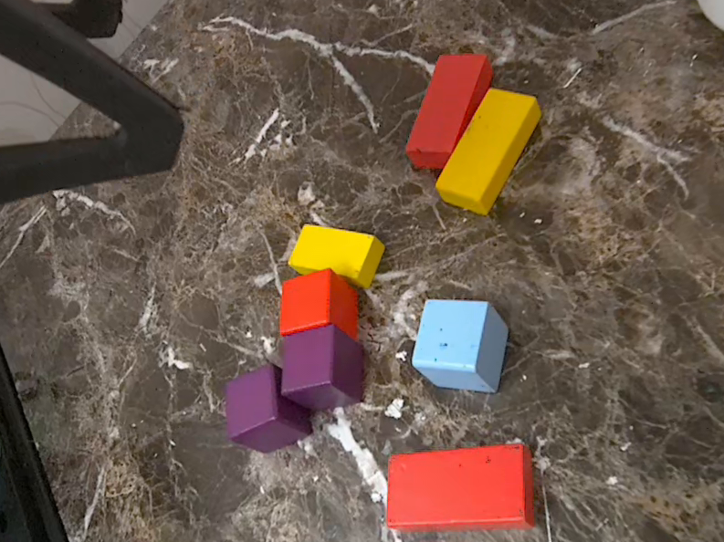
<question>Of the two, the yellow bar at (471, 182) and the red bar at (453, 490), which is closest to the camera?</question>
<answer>the red bar</answer>
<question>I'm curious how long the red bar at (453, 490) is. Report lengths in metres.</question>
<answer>0.062 metres</answer>
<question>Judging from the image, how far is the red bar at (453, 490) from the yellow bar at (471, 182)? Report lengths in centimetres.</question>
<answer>14.3 centimetres</answer>
